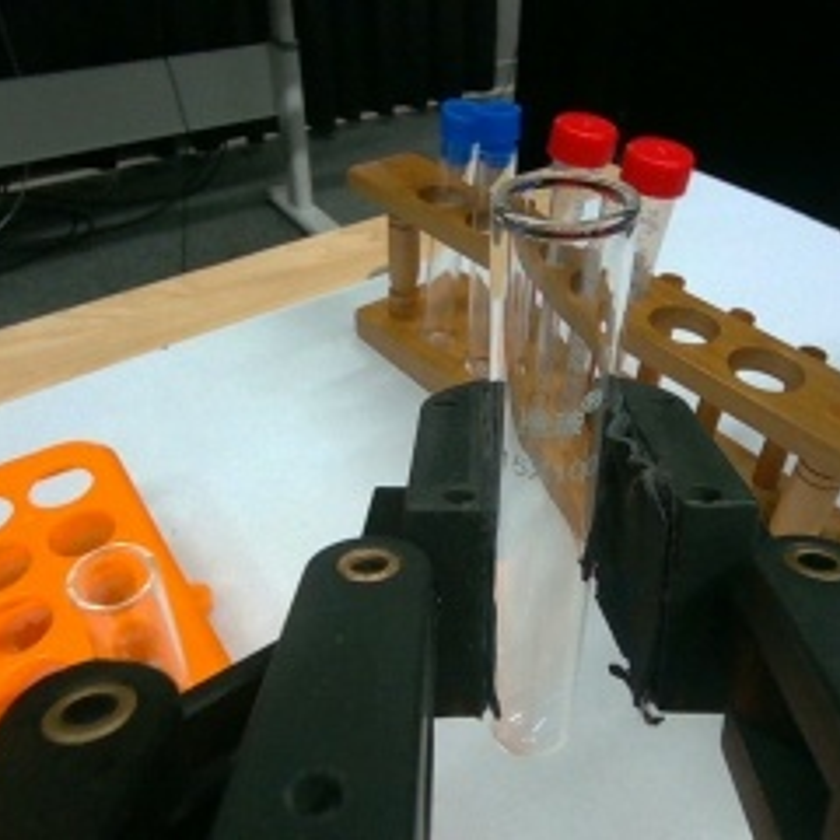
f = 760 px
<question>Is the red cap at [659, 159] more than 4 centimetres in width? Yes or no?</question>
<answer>no</answer>
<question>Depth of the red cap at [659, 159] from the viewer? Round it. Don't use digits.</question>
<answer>twenty-three centimetres</answer>
